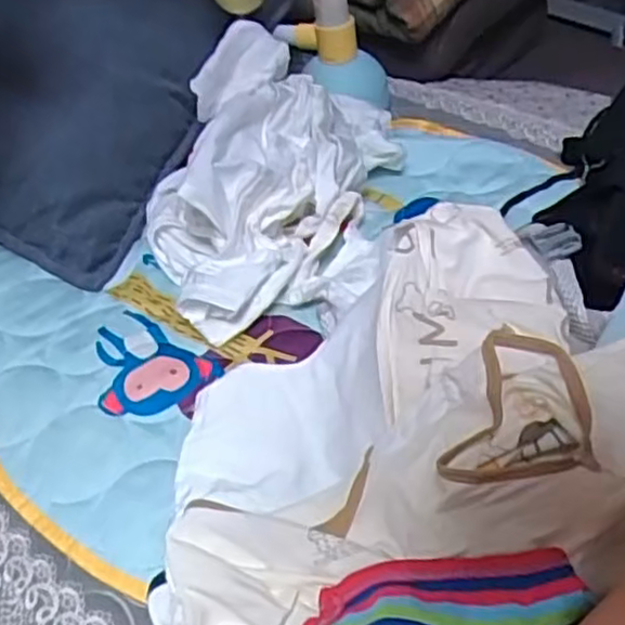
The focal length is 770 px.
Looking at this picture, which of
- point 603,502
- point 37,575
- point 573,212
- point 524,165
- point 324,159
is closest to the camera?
point 603,502

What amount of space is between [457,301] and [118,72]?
394mm

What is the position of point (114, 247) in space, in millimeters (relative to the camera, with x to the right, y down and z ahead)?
(-173, -57, 667)

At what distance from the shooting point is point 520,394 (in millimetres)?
434

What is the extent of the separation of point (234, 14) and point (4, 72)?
0.676 ft

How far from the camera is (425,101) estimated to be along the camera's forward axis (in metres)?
0.842

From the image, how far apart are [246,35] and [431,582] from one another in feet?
1.645

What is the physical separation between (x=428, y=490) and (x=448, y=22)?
571 mm

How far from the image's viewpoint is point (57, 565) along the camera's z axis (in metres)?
0.479

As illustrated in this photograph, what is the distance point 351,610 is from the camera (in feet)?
1.301

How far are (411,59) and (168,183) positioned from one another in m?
0.345

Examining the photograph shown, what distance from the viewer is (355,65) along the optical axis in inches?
31.94

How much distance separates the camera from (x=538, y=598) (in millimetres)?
390

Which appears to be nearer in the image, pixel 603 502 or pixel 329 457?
pixel 603 502

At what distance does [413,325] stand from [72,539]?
252mm

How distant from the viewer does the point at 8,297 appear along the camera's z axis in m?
0.639

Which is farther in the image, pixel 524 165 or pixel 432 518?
pixel 524 165

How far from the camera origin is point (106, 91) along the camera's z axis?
68.4 centimetres

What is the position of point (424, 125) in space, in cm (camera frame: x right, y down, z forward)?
(11.1, -18.6, 75.4)

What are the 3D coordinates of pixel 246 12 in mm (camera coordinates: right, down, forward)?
(-60, -273, 690)

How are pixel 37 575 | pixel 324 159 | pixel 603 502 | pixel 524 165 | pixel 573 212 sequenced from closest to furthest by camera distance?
pixel 603 502
pixel 37 575
pixel 573 212
pixel 324 159
pixel 524 165

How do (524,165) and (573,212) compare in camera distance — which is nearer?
(573,212)

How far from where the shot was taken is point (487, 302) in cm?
49.0
